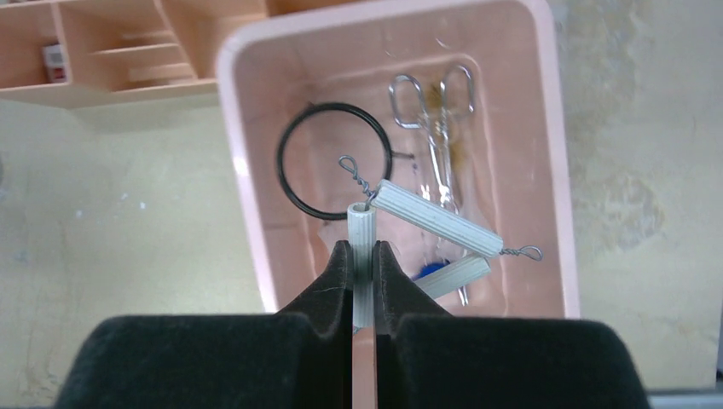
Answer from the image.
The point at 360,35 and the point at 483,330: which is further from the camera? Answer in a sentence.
Of the point at 360,35 and the point at 483,330, the more distant from the viewpoint is the point at 360,35.
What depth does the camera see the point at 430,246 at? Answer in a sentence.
The camera depth at the point at 430,246 is 38.8 centimetres.
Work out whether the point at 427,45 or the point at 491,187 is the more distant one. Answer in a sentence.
From the camera's viewpoint, the farther of the point at 427,45 and the point at 491,187 is the point at 491,187.
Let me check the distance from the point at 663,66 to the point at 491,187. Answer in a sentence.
In the real scene, the point at 663,66 and the point at 491,187 are separated by 21.2 centimetres, point to point.
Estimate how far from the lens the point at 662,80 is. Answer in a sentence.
The z-distance from the camera to the point at 662,80 is 36.8 centimetres.
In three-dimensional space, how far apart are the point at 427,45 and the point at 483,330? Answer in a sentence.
The 3D distance between the point at 427,45 and the point at 483,330 comes to 30.1 centimetres.
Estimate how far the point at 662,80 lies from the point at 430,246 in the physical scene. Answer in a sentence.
The point at 430,246 and the point at 662,80 are 28.7 centimetres apart.
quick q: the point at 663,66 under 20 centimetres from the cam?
No.
